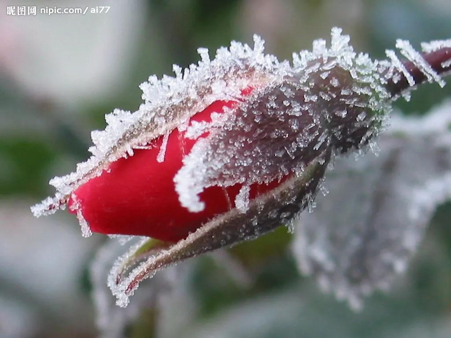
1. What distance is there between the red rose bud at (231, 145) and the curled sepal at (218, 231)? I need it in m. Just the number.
0.008
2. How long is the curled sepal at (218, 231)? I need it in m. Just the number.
0.024
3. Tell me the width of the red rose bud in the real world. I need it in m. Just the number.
0.017
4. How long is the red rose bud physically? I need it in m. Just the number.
0.042
